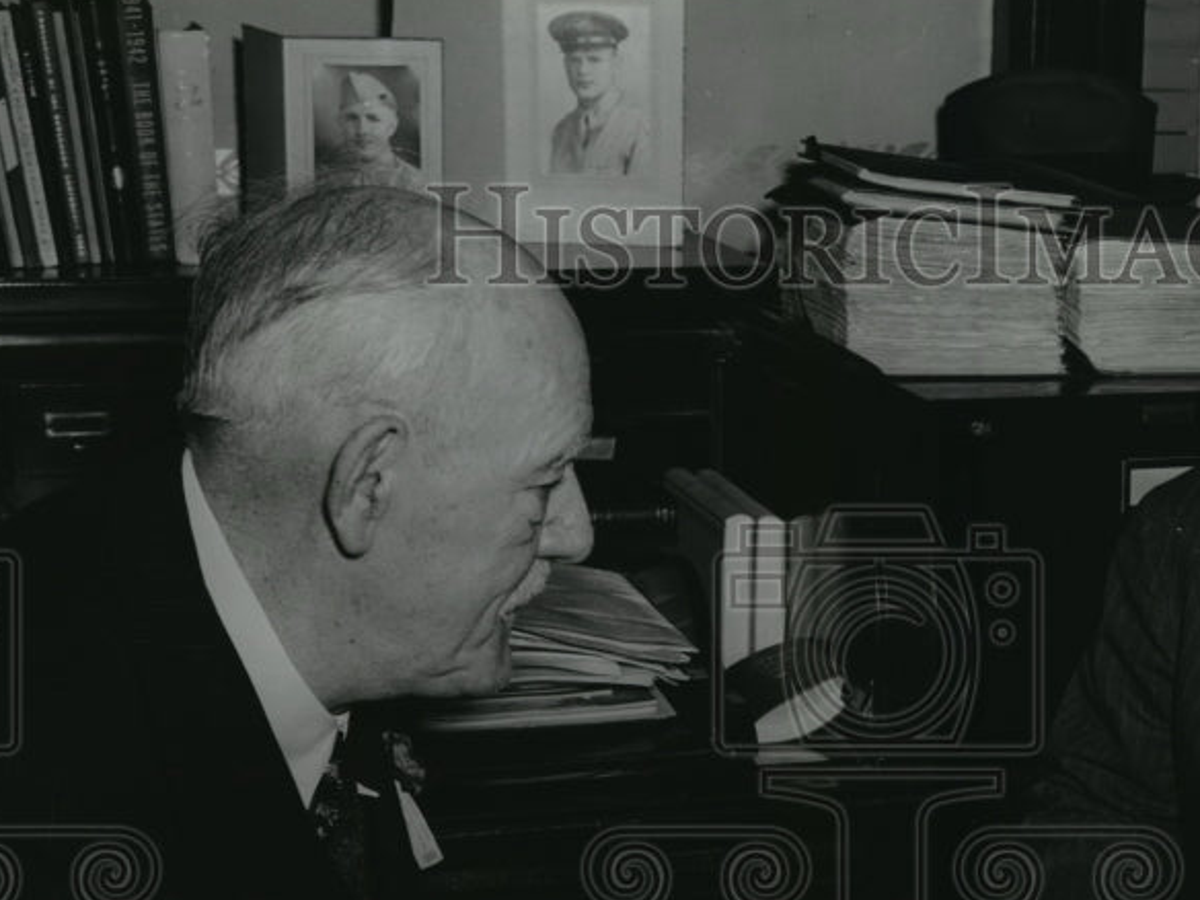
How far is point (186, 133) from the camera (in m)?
2.29
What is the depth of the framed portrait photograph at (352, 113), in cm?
235.2
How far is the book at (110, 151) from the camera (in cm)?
224.4
